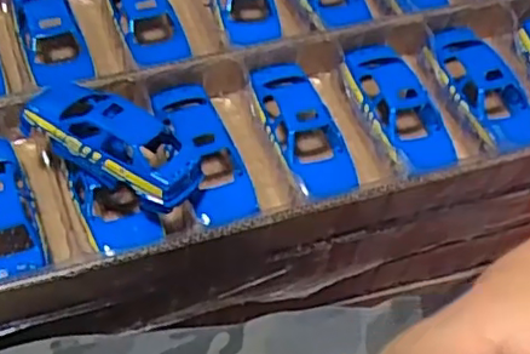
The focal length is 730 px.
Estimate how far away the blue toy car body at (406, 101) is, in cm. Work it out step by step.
Edge pixels: (359, 48), (435, 170)
True size ≈ 11.3 cm
Apparent size = √((435 − 359)² + (170 − 48)²) = 144 px
Depth = focal length × true size ÷ apparent size = 730 × 11.3 ÷ 144 = 57.3 cm
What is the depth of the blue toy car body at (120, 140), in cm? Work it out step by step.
Edge pixels: (37, 93), (195, 191)
True size ≈ 12.7 cm
Apparent size = √((195 − 37)² + (191 − 93)²) = 186 px
Depth = focal length × true size ÷ apparent size = 730 × 12.7 ÷ 186 = 49.8 cm
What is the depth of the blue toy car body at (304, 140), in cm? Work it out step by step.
Edge pixels: (268, 66), (338, 195)
True size ≈ 11.1 cm
Apparent size = √((338 − 268)² + (195 − 66)²) = 147 px
Depth = focal length × true size ÷ apparent size = 730 × 11.1 ÷ 147 = 55.1 cm
